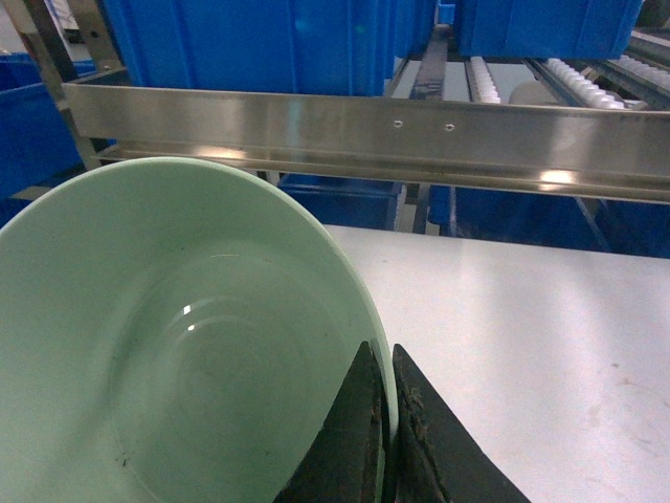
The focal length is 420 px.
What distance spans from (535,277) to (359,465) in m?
0.525

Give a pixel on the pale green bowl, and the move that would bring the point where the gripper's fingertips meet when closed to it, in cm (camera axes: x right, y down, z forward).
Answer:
(188, 346), offset (-6.0, 0.6, 3.6)

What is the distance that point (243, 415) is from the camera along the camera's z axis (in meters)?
0.131

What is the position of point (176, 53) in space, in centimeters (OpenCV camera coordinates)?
(-20.6, -25.1, 51.0)

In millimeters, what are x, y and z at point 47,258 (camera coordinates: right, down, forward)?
(-82, 0, 114)

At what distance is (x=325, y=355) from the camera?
12.2cm

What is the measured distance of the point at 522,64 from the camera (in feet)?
2.935

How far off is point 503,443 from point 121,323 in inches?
13.53

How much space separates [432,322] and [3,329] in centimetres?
41.4

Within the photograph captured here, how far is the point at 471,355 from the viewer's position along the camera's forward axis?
17.36 inches

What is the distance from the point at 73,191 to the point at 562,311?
50.5 cm

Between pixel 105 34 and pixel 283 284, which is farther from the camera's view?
pixel 105 34

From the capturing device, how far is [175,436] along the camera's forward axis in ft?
0.439

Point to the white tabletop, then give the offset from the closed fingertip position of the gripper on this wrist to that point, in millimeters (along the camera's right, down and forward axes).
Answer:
(525,313), offset (200, 41, 383)

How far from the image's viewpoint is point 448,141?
494 millimetres

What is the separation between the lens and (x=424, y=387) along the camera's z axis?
7.9 centimetres

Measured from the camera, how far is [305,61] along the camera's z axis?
0.485m

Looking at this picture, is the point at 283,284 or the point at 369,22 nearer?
the point at 283,284

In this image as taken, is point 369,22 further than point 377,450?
Yes
